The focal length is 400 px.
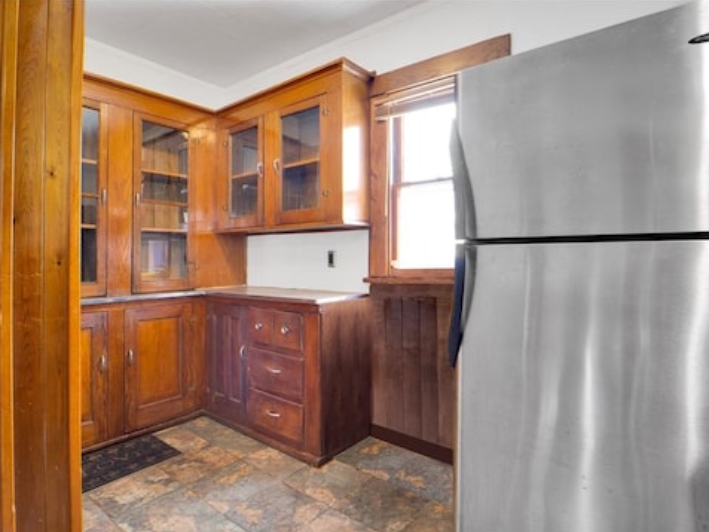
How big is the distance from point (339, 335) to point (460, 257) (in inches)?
51.6

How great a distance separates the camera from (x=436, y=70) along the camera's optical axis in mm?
2274

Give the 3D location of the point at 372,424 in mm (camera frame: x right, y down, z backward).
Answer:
(106, 1014, -2553)

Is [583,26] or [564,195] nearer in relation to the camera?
[564,195]

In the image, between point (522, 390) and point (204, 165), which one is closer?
point (522, 390)

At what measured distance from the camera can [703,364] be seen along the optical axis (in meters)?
0.87

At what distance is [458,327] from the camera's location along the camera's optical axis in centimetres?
115

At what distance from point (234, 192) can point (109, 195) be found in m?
0.84

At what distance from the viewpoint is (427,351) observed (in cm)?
235

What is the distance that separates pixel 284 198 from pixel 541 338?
1.96 m

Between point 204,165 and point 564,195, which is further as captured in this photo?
point 204,165

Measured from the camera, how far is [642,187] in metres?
0.93

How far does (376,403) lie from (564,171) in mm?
1932

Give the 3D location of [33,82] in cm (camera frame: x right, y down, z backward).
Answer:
(-73, -42, -86)

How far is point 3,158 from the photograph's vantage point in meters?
0.82

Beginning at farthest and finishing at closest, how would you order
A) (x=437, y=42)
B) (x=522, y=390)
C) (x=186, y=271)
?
(x=186, y=271)
(x=437, y=42)
(x=522, y=390)

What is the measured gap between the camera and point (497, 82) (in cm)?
110

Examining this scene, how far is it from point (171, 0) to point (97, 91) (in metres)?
0.73

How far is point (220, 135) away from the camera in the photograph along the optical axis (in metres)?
3.01

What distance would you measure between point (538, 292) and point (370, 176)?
164 cm

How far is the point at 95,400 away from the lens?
2.31 meters

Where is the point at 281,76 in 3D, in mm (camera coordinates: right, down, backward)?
(-569, -1459, -3019)

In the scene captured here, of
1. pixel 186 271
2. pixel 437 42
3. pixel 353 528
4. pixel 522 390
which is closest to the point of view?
pixel 522 390
